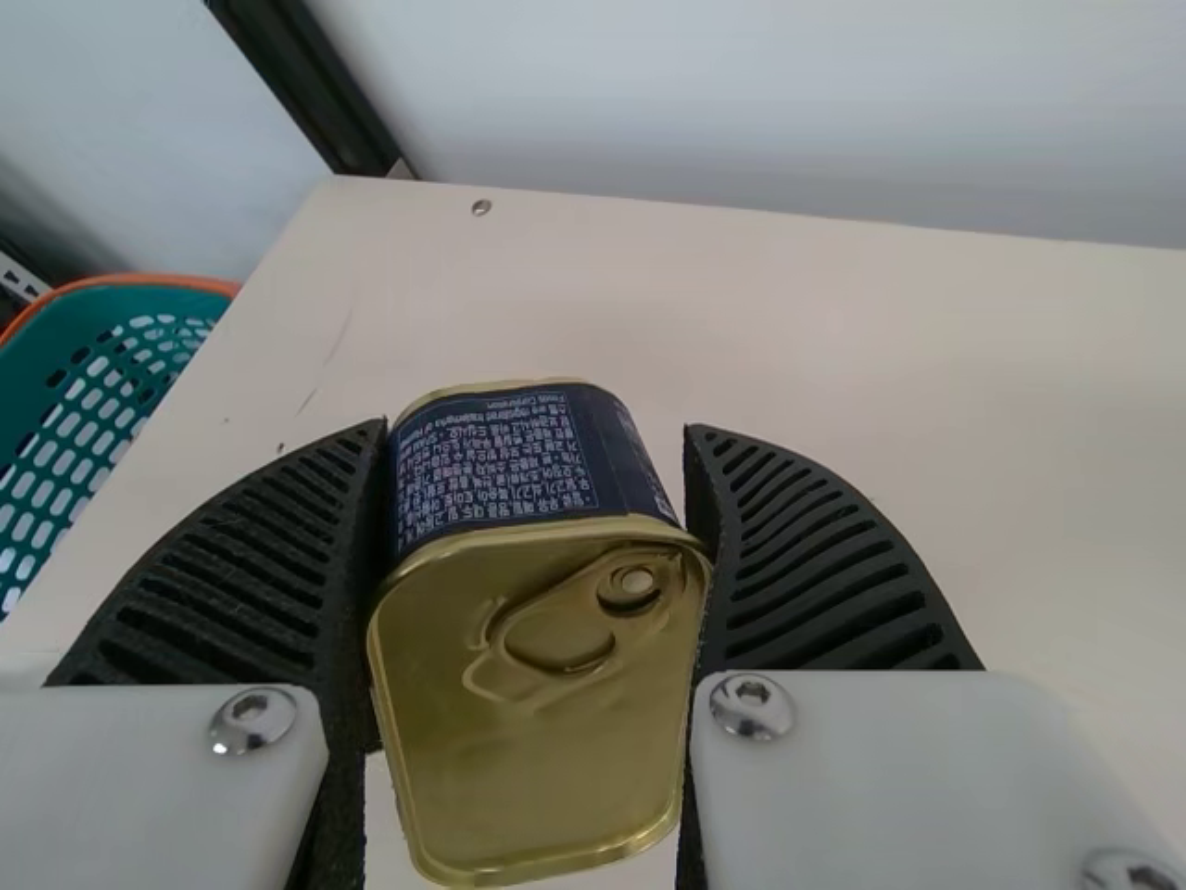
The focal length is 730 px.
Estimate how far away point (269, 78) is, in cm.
53.1
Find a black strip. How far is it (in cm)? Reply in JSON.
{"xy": [278, 36], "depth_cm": 49.9}
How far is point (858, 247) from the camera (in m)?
0.389
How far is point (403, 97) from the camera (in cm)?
55.1
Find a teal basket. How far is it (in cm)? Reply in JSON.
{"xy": [97, 360], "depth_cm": 75.4}
